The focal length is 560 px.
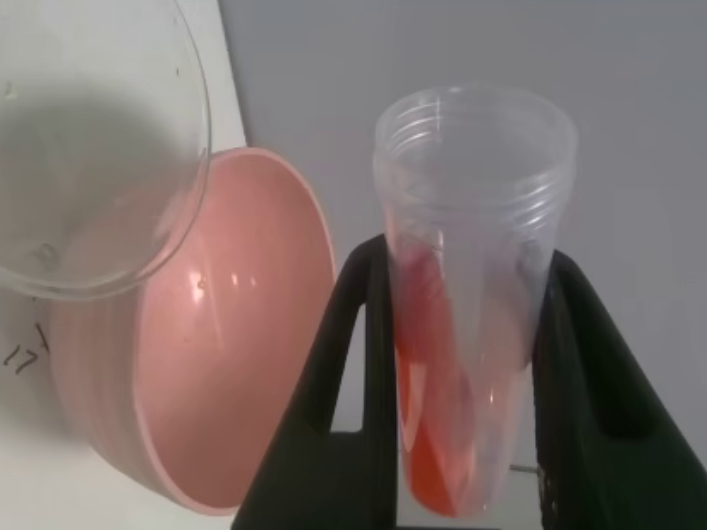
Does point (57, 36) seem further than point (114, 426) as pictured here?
Yes

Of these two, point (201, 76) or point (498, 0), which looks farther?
point (201, 76)

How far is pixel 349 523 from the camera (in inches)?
2.60

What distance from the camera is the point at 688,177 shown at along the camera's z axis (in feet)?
0.88

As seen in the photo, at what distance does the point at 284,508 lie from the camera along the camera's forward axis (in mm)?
69

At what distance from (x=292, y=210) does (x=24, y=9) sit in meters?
0.13

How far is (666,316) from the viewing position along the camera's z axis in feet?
0.99

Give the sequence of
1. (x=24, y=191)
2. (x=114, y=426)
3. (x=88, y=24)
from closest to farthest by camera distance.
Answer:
(x=114, y=426) → (x=24, y=191) → (x=88, y=24)

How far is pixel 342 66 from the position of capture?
0.31 m

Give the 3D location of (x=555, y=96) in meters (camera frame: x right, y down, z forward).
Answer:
(0.104, -0.086, 0.278)

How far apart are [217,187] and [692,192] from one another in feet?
0.77

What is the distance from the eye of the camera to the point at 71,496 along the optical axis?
0.827 ft

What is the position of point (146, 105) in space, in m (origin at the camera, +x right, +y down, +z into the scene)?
(-0.099, -0.077, 0.284)

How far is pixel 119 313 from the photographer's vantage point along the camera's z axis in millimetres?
177

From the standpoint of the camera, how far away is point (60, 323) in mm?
202

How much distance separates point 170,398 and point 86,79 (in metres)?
0.15

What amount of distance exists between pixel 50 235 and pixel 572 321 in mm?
219

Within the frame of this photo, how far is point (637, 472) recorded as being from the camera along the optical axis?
6.7 centimetres

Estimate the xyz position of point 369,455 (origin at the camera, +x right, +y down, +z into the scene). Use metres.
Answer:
(0.002, 0.026, 0.075)

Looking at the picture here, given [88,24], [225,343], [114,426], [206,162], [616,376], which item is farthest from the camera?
[225,343]

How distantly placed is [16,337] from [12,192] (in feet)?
0.18

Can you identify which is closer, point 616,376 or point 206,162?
point 616,376

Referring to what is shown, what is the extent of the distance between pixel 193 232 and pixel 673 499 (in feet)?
0.79
